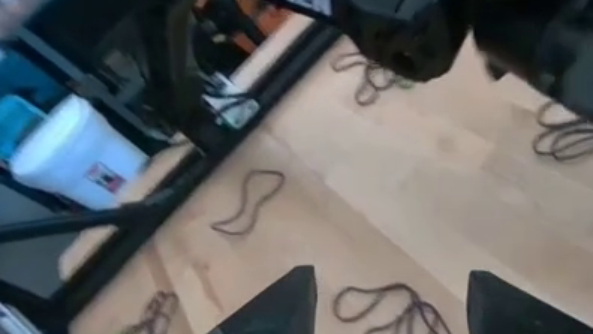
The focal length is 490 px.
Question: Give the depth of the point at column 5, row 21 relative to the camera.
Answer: About 8.0 ft

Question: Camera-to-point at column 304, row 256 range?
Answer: About 1.8 ft

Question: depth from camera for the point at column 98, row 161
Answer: About 7.8 ft

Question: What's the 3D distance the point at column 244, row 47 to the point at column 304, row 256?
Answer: About 6.1 ft

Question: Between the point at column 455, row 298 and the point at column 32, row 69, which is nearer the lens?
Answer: The point at column 455, row 298

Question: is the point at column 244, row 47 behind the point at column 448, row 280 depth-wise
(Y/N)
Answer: Y

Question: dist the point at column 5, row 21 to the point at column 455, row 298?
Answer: About 8.6 ft

